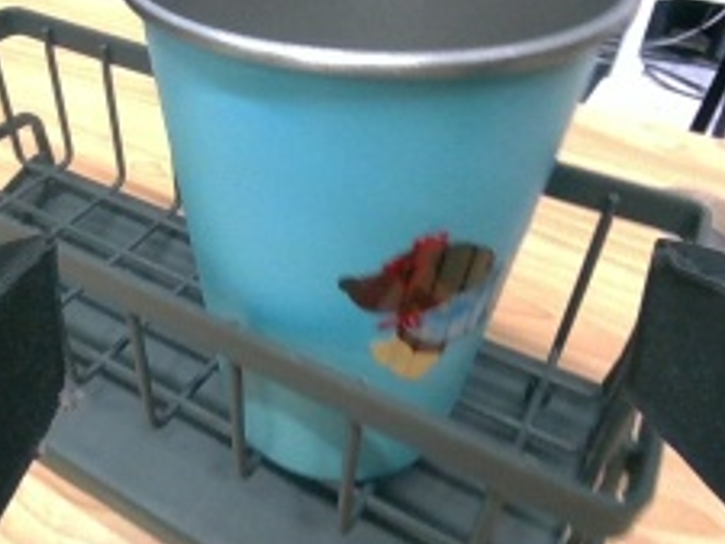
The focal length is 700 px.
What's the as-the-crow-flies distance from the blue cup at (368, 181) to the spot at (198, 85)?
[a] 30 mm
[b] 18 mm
[a]
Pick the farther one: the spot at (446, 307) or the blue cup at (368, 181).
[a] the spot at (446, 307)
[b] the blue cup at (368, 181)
[a]
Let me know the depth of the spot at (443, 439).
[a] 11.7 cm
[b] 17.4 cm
[a]
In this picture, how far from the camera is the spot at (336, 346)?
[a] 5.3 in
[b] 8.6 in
[a]
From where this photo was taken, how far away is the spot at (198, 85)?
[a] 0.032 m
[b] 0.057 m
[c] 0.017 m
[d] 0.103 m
[d]
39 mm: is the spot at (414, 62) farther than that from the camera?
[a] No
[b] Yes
[b]
